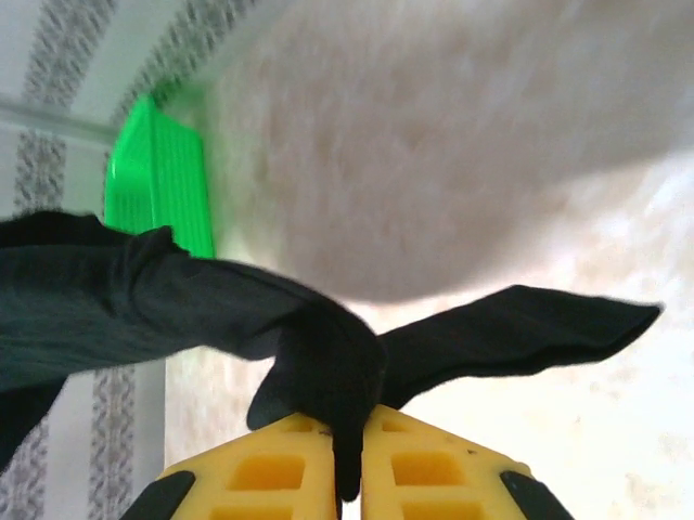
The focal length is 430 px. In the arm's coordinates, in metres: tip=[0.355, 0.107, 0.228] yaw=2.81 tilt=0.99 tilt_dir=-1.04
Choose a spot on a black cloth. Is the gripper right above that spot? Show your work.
Black cloth: pixel (326, 359)
Where the gripper would land: (644, 357)
Gap right in the picture ≈ 0.002 m
Gap up in the picture ≈ 0.015 m
Picture right, in the arm's axes = (cos(yaw), sin(yaw)) = (cos(2.81), sin(2.81)) = (-0.946, 0.326)
Picture up, in the arm's axes = (-sin(yaw), cos(yaw)) = (-0.326, -0.946)
Move = gap right × picture right + gap up × picture up = 0.002 × (-0.946, 0.326) + 0.015 × (-0.326, -0.946) = (-0.007, -0.014) m
Goal = tip + move = (0.355, 0.107) + (-0.007, -0.014) = (0.348, 0.093) m
Length of the move = √((-0.007)² + (-0.014)²) = 0.016 m
Lined up (within 0.02 m)? 0.016 < 0.02, so yes
